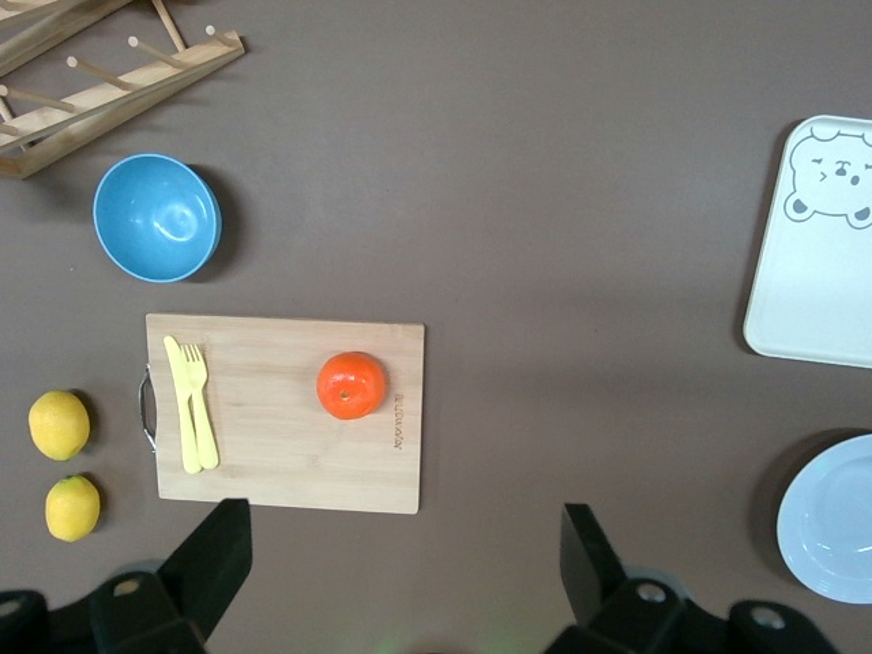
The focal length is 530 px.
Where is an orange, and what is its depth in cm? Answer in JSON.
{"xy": [352, 382], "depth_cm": 56.8}
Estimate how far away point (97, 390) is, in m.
0.650
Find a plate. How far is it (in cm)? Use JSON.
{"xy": [824, 514], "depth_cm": 64.7}
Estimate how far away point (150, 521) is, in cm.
68.1
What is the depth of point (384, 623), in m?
0.701
